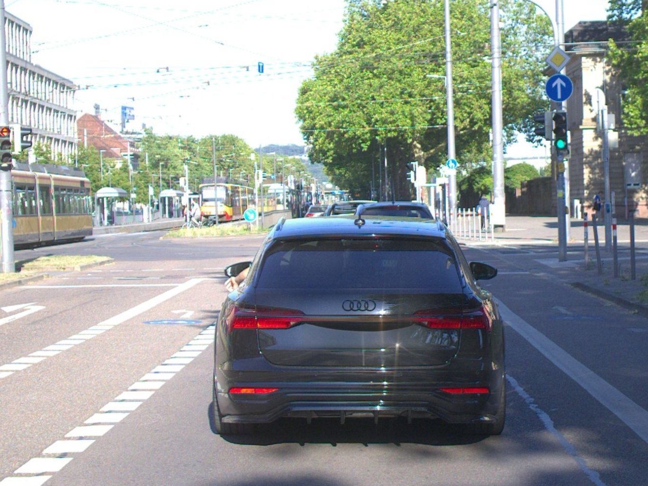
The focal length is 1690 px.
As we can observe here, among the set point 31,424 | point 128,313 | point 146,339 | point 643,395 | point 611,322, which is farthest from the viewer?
point 128,313

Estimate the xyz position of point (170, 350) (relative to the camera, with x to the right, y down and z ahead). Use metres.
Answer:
(-1.56, 1.08, 17.17)

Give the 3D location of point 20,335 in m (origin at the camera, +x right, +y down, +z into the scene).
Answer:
(-3.37, 1.01, 18.84)

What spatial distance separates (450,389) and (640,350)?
7.33 metres

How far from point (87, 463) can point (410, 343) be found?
6.62 feet

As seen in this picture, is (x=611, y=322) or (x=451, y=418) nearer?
(x=451, y=418)

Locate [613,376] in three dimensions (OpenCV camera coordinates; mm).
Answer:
(2464, 1131, 14302)

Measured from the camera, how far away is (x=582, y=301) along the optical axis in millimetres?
23788

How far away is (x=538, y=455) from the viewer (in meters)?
10.1

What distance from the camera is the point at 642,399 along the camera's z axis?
1277 centimetres

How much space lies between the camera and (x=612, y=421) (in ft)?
38.0

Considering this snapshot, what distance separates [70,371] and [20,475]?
5.57 m

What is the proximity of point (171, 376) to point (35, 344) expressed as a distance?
3557 mm

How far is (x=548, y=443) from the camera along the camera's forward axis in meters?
10.6

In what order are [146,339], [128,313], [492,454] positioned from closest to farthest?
[492,454] → [146,339] → [128,313]

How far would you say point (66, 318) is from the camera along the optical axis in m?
21.4

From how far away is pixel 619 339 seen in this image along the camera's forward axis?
1799 centimetres

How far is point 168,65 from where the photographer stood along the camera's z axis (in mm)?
46841

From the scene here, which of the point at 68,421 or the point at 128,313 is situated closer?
the point at 68,421

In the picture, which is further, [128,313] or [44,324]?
[128,313]

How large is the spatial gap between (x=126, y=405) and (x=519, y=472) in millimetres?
3947

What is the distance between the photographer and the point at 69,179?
70831 mm

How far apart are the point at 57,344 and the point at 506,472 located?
28.9ft
